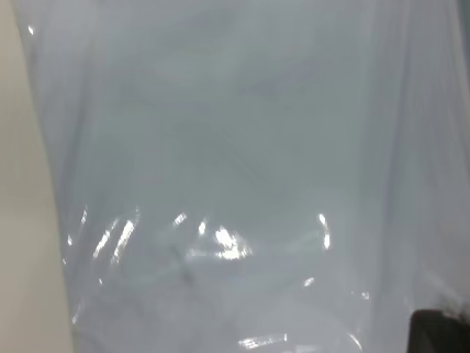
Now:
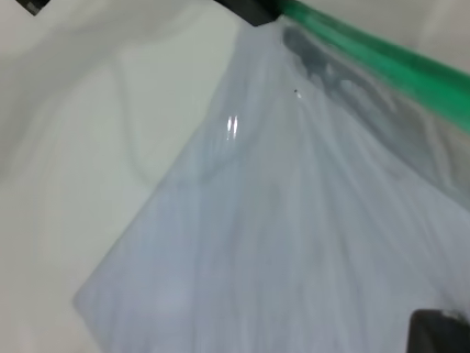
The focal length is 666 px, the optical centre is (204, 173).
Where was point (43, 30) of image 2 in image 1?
out of view
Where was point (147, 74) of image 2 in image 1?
out of view
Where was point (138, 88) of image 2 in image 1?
out of view
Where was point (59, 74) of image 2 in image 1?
out of view
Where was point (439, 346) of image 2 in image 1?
on the gripper
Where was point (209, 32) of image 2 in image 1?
out of view
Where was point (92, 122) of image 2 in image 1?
out of view
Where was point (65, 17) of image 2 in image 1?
out of view
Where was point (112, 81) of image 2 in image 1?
out of view
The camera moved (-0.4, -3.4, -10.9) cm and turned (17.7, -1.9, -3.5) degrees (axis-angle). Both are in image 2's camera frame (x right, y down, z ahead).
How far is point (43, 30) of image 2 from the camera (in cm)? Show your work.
Same point in image 1: out of view, so can't triangulate
Depth by eye ≈ 50.4 cm
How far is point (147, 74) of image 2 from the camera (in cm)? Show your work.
Same point in image 1: out of view, so can't triangulate
Depth by eye ≈ 43.2 cm
